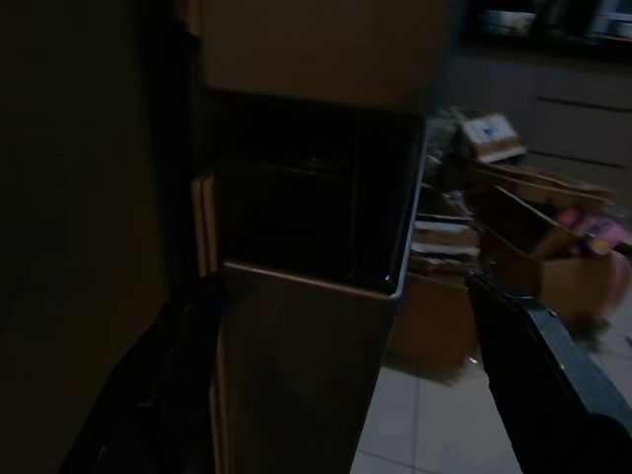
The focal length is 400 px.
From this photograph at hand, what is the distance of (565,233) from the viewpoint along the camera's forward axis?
0.91 metres

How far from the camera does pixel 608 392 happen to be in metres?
0.07

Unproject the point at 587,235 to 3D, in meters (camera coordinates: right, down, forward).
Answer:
(0.622, -0.009, 0.909)

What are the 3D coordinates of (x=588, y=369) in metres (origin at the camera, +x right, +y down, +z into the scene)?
(0.048, 0.023, 0.069)

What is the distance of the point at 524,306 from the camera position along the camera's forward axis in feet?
0.28

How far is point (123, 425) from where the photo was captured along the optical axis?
2.50 inches

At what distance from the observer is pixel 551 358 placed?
72 millimetres

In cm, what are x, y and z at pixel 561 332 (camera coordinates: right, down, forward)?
(4.8, 1.8, 7.7)

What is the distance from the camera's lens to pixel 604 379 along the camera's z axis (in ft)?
0.22

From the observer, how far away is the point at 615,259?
2.968 ft

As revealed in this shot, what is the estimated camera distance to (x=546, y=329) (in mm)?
77

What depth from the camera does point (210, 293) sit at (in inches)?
3.73
